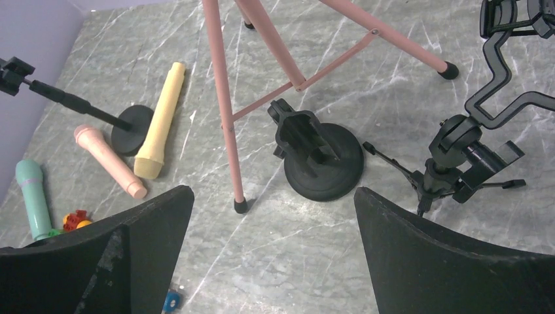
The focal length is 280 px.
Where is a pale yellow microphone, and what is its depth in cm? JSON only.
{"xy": [149, 158], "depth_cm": 49.0}
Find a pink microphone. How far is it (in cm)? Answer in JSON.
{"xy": [89, 139], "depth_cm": 56.9}
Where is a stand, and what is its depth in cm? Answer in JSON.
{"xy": [131, 123], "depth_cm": 56.9}
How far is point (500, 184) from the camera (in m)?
0.328
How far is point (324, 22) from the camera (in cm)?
48.9
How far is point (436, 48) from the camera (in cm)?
40.4
